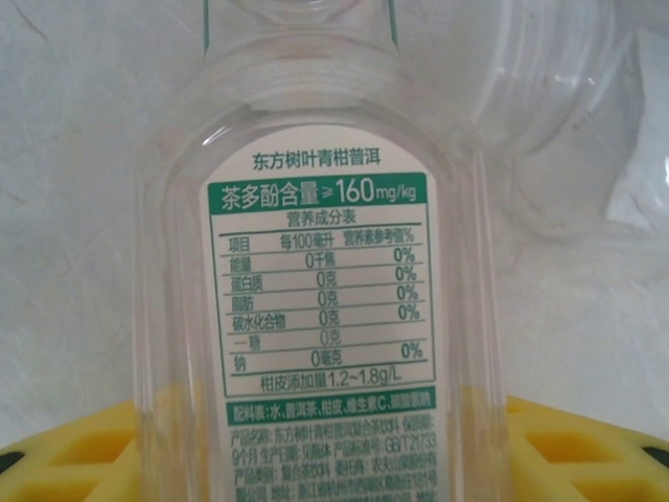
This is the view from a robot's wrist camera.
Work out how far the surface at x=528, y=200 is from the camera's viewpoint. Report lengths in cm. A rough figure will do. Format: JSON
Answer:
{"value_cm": 12}
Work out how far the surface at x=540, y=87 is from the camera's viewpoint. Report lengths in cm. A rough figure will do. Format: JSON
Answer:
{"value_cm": 12}
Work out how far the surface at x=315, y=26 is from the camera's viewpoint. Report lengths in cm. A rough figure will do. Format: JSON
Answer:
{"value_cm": 12}
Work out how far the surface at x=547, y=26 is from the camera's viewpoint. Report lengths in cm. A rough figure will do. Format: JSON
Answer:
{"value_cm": 12}
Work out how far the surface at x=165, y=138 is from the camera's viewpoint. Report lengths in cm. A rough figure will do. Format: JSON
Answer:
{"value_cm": 11}
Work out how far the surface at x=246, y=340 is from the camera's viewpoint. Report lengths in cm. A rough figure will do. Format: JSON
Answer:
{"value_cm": 6}
